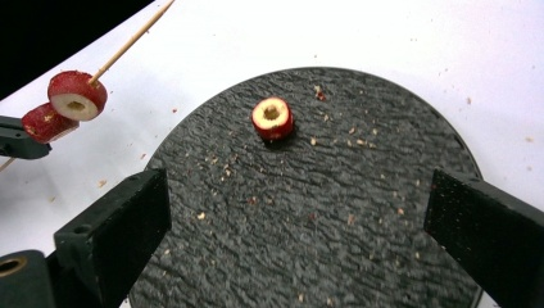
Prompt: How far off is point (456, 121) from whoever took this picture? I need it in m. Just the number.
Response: 0.187

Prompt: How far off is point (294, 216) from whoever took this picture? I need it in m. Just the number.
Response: 0.170

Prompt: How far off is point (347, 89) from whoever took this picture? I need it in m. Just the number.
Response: 0.203

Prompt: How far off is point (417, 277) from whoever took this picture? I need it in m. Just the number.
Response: 0.129

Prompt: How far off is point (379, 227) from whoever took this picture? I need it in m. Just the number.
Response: 0.151

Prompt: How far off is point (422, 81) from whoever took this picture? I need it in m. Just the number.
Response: 0.212

